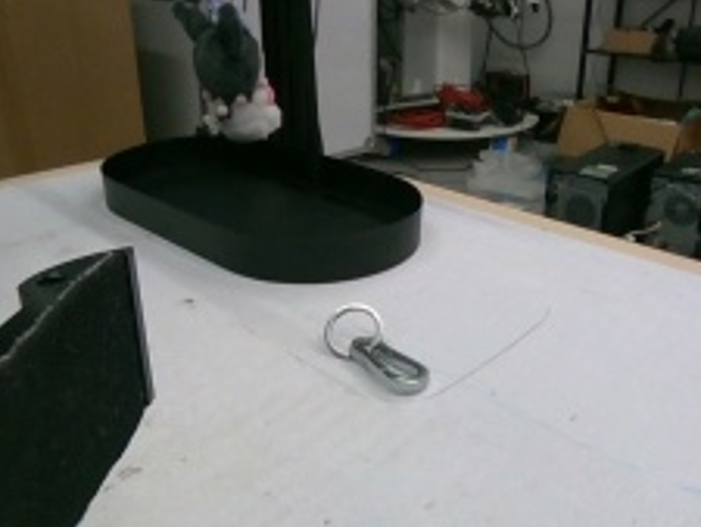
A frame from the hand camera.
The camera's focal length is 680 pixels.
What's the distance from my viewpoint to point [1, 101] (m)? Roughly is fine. ~1.7 metres.
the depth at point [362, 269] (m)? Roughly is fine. ~0.4 metres.
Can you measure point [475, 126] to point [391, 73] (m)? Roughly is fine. ~0.5 metres.
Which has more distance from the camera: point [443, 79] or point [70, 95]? Point [443, 79].
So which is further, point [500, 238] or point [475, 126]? Point [475, 126].
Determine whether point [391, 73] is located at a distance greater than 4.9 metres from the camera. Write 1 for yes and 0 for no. 0
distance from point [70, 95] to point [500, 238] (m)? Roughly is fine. ~1.6 metres.
